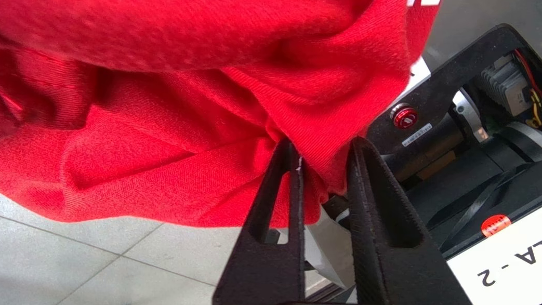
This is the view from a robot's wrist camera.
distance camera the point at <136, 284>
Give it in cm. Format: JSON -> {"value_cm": 95.8}
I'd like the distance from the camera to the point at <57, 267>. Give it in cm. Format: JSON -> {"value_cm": 83.7}
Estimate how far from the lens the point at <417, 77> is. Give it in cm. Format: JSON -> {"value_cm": 33.4}
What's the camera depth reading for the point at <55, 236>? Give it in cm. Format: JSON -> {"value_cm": 77.1}
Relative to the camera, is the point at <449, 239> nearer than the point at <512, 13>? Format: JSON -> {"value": true}
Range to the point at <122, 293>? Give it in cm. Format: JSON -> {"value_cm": 97.1}
